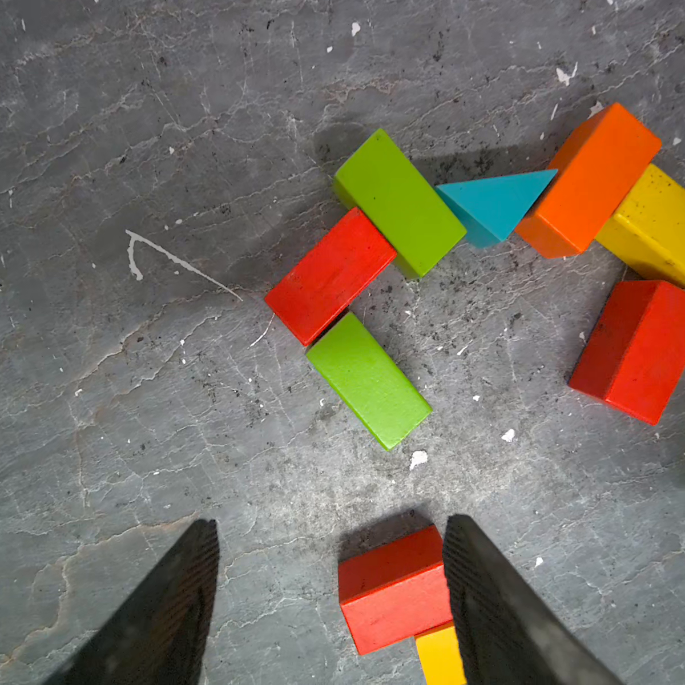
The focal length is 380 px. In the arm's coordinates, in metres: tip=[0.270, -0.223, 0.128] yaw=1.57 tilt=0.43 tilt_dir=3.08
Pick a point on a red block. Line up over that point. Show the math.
Red block: at (653, 319)
Going straight down, the gripper lands at: (325, 419)
Error right in the image: about 0.155 m
Error up in the image: about 0.051 m
Image right, in the arm's axes = (cos(yaw), sin(yaw)) = (cos(1.57), sin(1.57)) = (0.001, 1.000)
Image up, in the arm's axes = (-sin(yaw), cos(yaw)) = (-1.000, 0.001)
Move = error right * image right + error up * image up = 0.155 * (0.001, 1.000) + 0.051 * (-1.000, 0.001) = (-0.051, 0.155) m
Target = tip + move = (0.270, -0.223) + (-0.051, 0.155) = (0.219, -0.068) m
Length of the move = sqrt((-0.051)^2 + 0.155^2) = 0.163 m
Lined up before moving (within 0.02 m)? 0.163 >= 0.02, so no
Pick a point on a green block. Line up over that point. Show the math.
Green block: at (379, 184)
Going straight down, the gripper lands at: (325, 419)
Error right in the image: about 0.025 m
Error up in the image: about 0.109 m
Image right, in the arm's axes = (cos(yaw), sin(yaw)) = (cos(1.57), sin(1.57)) = (0.001, 1.000)
Image up, in the arm's axes = (-sin(yaw), cos(yaw)) = (-1.000, 0.001)
Move = error right * image right + error up * image up = 0.025 * (0.001, 1.000) + 0.109 * (-1.000, 0.001) = (-0.109, 0.025) m
Target = tip + move = (0.270, -0.223) + (-0.109, 0.025) = (0.161, -0.198) m
Length of the move = sqrt((-0.109)^2 + 0.025^2) = 0.112 m
Lined up before moving (within 0.02 m)? 0.112 >= 0.02, so no
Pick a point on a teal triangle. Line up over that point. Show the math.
Teal triangle: at (490, 205)
Going straight down, the gripper lands at: (325, 419)
Error right in the image: about 0.075 m
Error up in the image: about 0.100 m
Image right, in the arm's axes = (cos(yaw), sin(yaw)) = (cos(1.57), sin(1.57)) = (0.001, 1.000)
Image up, in the arm's axes = (-sin(yaw), cos(yaw)) = (-1.000, 0.001)
Move = error right * image right + error up * image up = 0.075 * (0.001, 1.000) + 0.100 * (-1.000, 0.001) = (-0.100, 0.075) m
Target = tip + move = (0.270, -0.223) + (-0.100, 0.075) = (0.170, -0.148) m
Length of the move = sqrt((-0.100)^2 + 0.075^2) = 0.125 m
Lined up before moving (within 0.02 m)? 0.125 >= 0.02, so no
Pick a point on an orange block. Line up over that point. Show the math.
Orange block: at (600, 162)
Going straight down, the gripper lands at: (325, 419)
Error right in the image: about 0.126 m
Error up in the image: about 0.118 m
Image right, in the arm's axes = (cos(yaw), sin(yaw)) = (cos(1.57), sin(1.57)) = (0.001, 1.000)
Image up, in the arm's axes = (-sin(yaw), cos(yaw)) = (-1.000, 0.001)
Move = error right * image right + error up * image up = 0.126 * (0.001, 1.000) + 0.118 * (-1.000, 0.001) = (-0.118, 0.126) m
Target = tip + move = (0.270, -0.223) + (-0.118, 0.126) = (0.152, -0.097) m
Length of the move = sqrt((-0.118)^2 + 0.126^2) = 0.173 m
Lined up before moving (within 0.02 m)? 0.173 >= 0.02, so no
